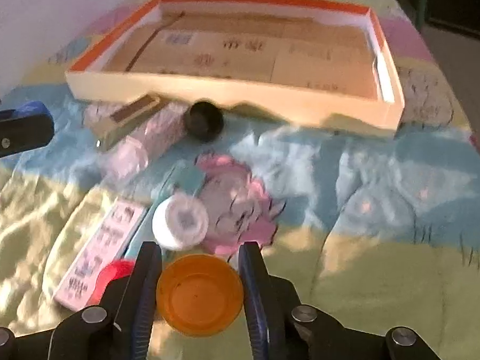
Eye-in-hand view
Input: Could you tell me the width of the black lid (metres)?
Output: 0.031
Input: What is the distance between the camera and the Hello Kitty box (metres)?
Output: 0.178
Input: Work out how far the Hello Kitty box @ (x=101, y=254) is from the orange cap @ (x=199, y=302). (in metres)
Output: 0.098
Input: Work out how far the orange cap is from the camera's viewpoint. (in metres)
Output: 0.099
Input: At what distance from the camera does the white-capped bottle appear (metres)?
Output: 0.179
